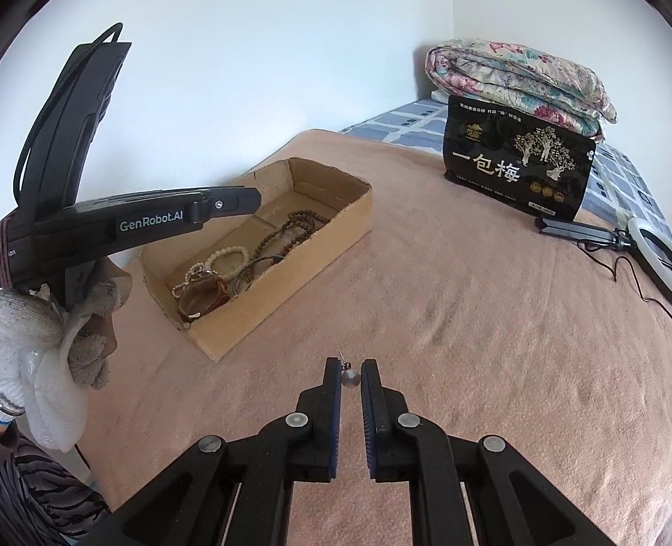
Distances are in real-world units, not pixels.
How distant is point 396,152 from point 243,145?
0.305 meters

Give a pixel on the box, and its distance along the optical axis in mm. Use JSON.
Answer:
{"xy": [289, 278], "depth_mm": 271}

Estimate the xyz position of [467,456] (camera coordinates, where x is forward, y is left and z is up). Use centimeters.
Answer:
(5.7, -3.5, -4.8)

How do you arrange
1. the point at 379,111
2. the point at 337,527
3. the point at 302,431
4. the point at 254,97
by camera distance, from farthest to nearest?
the point at 379,111 → the point at 254,97 → the point at 337,527 → the point at 302,431

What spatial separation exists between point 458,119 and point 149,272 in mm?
479

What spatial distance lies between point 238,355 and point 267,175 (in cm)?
26.3

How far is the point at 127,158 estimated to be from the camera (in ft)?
1.073

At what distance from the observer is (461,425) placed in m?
0.183

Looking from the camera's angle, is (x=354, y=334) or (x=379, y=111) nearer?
(x=354, y=334)

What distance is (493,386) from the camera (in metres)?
0.199

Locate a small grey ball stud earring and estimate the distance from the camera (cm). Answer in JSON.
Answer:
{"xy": [351, 379], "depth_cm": 11.5}

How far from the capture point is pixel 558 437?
0.495 ft

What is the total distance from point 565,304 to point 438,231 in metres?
0.188

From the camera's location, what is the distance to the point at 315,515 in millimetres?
148

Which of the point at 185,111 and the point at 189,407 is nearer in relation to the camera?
the point at 189,407

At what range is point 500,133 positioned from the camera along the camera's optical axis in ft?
1.066

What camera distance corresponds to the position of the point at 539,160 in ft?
0.992

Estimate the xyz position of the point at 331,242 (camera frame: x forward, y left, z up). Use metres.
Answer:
(0.299, 0.004, 0.032)

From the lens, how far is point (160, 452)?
0.611ft
